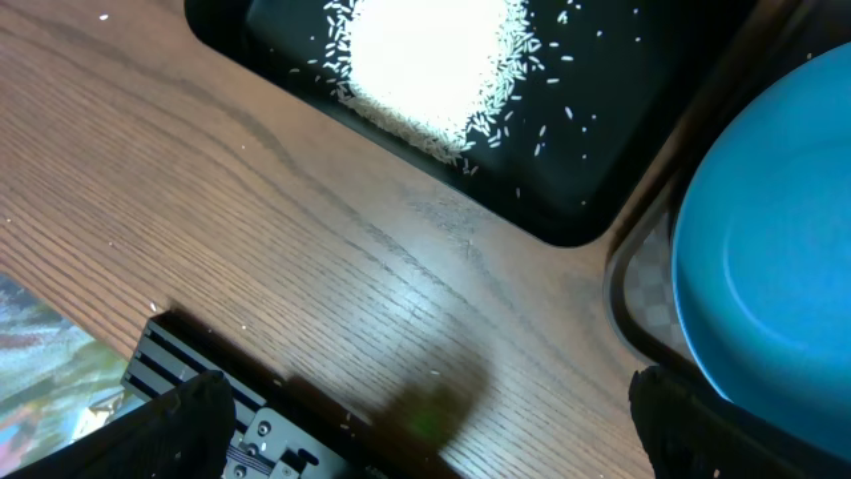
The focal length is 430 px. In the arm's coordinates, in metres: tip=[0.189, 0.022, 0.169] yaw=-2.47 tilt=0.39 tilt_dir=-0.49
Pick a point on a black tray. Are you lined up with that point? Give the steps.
Black tray: pixel (630, 80)
Spot straight below the gripper: (474, 266)
Error right in the image ~ 0.086 m
Error up in the image ~ 0.109 m
Image right, in the arm's axes = (cos(yaw), sin(yaw)) = (cos(-2.47), sin(-2.47)) = (-0.783, -0.622)
Image up, in the arm's axes = (-sin(yaw), cos(yaw)) = (0.622, -0.783)
Move = error right * image right + error up * image up = 0.086 * (-0.783, -0.622) + 0.109 * (0.622, -0.783) = (0.000, -0.139) m
New position = tip + move = (0.189, 0.022) + (0.000, -0.139) = (0.189, -0.117) m
Length of the move = sqrt(0.000**2 + (-0.139)**2) = 0.139 m
Lined up (within 0.02 m)? 0.139 >= 0.02, so no
